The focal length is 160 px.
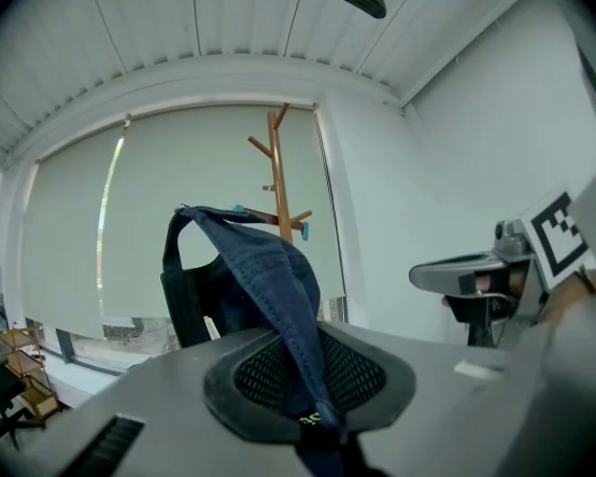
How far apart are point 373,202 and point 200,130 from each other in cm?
141.3

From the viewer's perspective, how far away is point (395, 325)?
3.021 feet

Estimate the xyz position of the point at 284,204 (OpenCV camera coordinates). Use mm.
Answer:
(-38, -97, 449)

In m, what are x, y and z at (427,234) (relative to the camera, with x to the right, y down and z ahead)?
(1.059, -0.038, 1.121)

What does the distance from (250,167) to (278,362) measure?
119.9 cm

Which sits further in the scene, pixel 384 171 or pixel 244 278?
pixel 384 171

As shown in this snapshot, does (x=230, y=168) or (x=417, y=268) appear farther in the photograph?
(x=230, y=168)

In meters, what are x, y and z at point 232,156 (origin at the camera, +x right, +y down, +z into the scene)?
(-0.471, -0.594, 1.060)

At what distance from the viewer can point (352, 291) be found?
1.03m

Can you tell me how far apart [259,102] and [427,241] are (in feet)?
6.07

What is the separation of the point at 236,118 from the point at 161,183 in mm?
775

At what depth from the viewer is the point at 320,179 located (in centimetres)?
119.7

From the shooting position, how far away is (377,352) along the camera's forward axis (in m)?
0.06

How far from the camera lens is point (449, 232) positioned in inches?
45.05

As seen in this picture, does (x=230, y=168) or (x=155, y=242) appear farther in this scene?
(x=230, y=168)

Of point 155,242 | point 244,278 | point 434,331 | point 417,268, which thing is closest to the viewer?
point 244,278

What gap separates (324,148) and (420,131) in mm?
1108

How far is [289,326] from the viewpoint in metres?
0.09

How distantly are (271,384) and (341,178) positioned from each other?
45.70 inches

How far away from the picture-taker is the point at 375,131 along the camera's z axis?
3.854ft

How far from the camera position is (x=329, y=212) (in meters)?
1.16

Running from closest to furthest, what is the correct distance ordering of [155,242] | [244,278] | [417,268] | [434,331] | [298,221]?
[244,278]
[417,268]
[298,221]
[155,242]
[434,331]

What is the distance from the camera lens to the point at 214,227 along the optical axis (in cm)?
10.6
